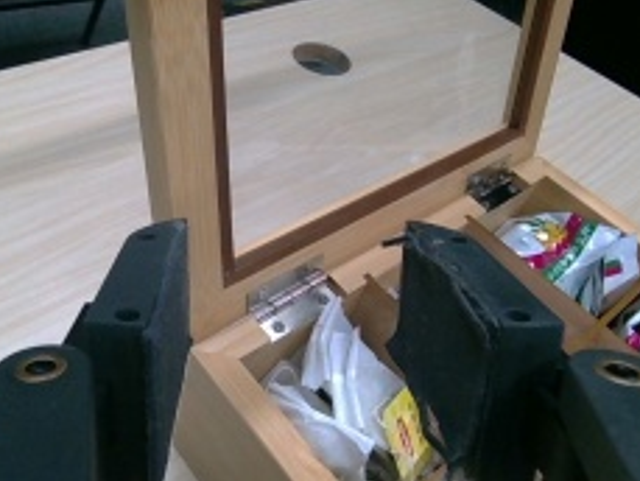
### Looking at this photo, is the open wooden tea box near <269, 451> farther from the camera than pixel <537, 40>?
nope

### What's nearer the camera in this picture, pixel <370, 205> or pixel <537, 381>?
pixel <537, 381>

### How far is the open wooden tea box near <269, 451> from pixel <261, 68>?
0.119 m

### How far away does pixel <375, 468> sit from the point where this was shot?
0.211 m

### which one is more distant pixel <261, 68> or pixel <90, 255>
pixel <90, 255>

### Give me the range from the camera to pixel <504, 37>.
0.286 m

